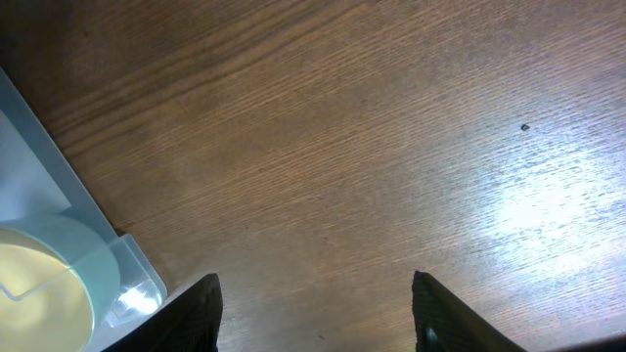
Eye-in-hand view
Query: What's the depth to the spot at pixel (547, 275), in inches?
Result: 9.6 inches.
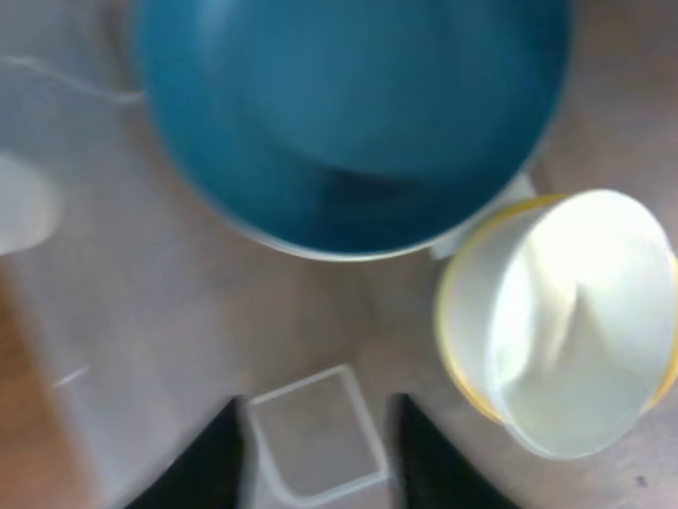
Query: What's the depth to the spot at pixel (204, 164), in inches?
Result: 8.9 inches.
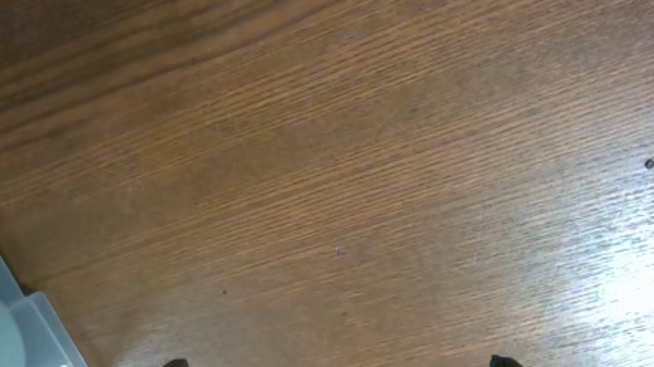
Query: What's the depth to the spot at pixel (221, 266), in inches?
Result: 9.9 inches.
